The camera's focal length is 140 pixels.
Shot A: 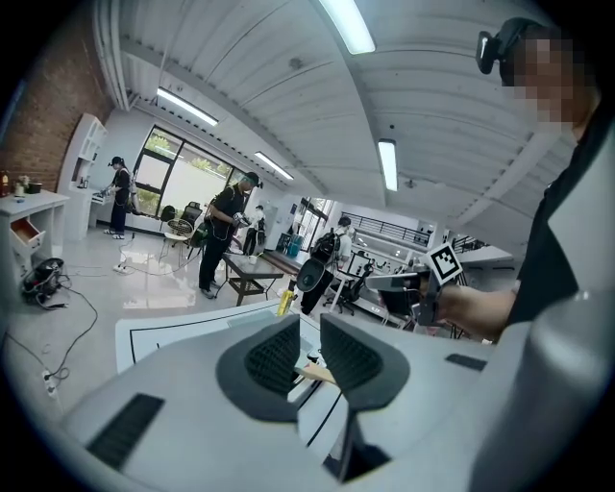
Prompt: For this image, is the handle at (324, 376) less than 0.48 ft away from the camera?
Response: no

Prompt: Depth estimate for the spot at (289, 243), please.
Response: Roughly 17.2 ft.

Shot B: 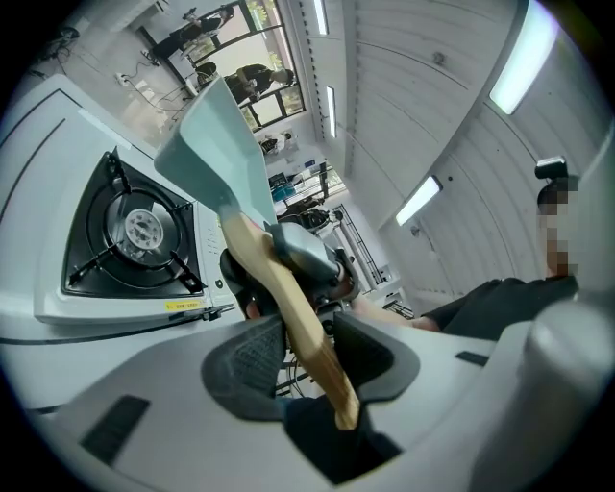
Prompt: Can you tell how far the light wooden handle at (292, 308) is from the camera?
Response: Roughly 0.3 ft.

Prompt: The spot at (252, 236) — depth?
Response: I'd say 0.3 ft.

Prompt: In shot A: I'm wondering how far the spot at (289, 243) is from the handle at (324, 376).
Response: Somewhere around 16.6 ft.

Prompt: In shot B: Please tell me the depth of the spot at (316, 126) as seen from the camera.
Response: Close to 12.4 ft.

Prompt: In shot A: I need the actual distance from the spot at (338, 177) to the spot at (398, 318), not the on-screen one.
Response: roughly 11.5 ft

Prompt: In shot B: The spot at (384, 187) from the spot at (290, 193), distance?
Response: Close to 10.2 ft.

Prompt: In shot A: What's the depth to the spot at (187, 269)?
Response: 6.7 ft, roughly.

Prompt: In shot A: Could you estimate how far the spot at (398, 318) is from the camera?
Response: Roughly 8.4 ft.

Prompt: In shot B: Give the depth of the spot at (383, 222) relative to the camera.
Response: Estimated at 10.3 ft.

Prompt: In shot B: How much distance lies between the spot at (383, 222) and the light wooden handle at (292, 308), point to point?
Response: My estimate is 11.8 ft.

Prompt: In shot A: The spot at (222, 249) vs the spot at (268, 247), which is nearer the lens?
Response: Pretty sure it's the spot at (222, 249).

